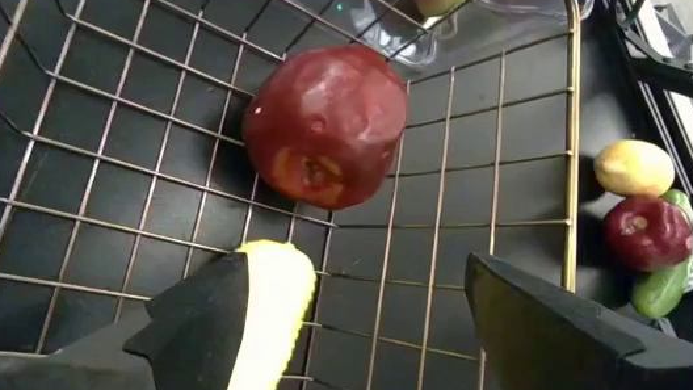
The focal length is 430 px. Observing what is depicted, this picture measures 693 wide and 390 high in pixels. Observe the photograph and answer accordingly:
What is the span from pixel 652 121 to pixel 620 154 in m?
0.140

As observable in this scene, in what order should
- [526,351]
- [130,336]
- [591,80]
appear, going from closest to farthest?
[130,336], [526,351], [591,80]

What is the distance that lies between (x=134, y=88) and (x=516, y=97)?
12.00 inches

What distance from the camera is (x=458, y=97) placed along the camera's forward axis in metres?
0.328

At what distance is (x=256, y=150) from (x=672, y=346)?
0.158 meters

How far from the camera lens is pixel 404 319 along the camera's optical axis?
26.9 centimetres

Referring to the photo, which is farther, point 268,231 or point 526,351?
point 268,231

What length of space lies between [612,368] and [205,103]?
0.654 ft

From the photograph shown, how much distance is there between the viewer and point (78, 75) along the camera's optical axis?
0.181 m

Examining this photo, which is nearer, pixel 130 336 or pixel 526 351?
pixel 130 336

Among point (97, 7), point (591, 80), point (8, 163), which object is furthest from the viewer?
point (591, 80)

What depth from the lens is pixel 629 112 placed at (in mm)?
494

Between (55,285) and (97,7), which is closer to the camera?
(55,285)

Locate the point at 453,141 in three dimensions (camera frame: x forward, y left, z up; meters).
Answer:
(0.318, -0.078, 0.040)

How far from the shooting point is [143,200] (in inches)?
7.49

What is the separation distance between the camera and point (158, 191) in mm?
194

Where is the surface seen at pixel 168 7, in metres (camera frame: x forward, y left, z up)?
(0.207, 0.089, 0.093)

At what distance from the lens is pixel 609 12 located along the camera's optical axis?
1.528ft

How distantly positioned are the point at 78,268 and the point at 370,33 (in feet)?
0.710

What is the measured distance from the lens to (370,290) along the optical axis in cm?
25.7

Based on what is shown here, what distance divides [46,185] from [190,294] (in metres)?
0.134

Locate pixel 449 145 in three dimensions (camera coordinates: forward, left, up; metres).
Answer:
(0.316, -0.075, 0.036)

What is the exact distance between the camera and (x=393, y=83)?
7.61 inches
